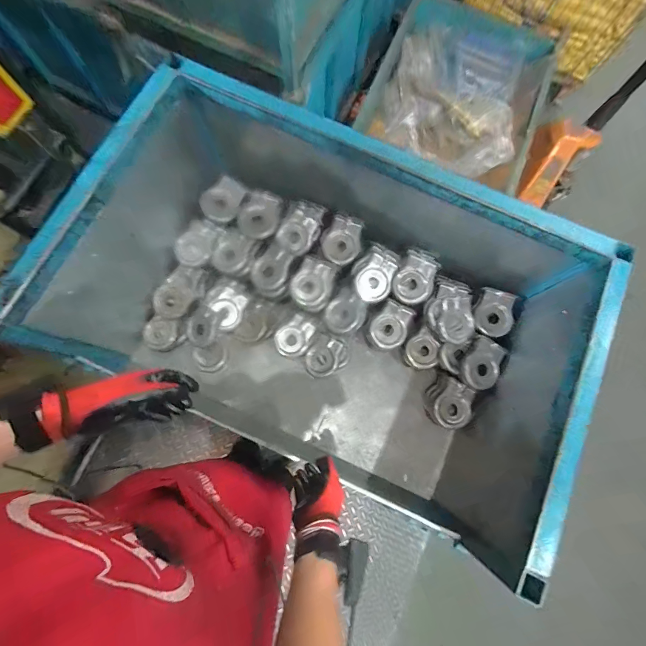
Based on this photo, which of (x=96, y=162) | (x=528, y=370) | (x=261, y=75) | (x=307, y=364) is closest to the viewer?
(x=96, y=162)

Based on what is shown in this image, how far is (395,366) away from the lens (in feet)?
2.972

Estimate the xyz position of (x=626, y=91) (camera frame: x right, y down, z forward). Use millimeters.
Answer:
(1212, -917, 1328)

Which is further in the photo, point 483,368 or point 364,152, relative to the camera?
point 483,368

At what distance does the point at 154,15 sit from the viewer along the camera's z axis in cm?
105.3

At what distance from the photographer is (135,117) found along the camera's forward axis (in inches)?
24.59

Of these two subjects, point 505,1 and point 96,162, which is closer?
point 96,162

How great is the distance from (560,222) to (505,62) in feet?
4.409

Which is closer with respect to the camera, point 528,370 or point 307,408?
point 528,370

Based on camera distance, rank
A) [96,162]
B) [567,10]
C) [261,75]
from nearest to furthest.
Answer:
[96,162]
[261,75]
[567,10]

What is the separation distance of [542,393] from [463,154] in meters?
1.184

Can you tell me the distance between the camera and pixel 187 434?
1.114 meters

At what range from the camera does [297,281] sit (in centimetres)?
82.2

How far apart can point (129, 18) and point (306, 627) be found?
64.62 inches

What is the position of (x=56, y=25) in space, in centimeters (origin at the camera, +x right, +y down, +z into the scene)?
(-107.4, -119.1, 138.7)

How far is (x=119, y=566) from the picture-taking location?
201mm

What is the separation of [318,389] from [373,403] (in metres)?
0.156

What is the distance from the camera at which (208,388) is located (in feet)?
2.868

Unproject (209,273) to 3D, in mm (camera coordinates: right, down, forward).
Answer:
(-304, -128, 883)

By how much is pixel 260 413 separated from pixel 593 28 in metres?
2.164

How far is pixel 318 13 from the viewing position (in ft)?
3.175

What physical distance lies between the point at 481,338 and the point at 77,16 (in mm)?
1801

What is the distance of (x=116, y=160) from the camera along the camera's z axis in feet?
2.013
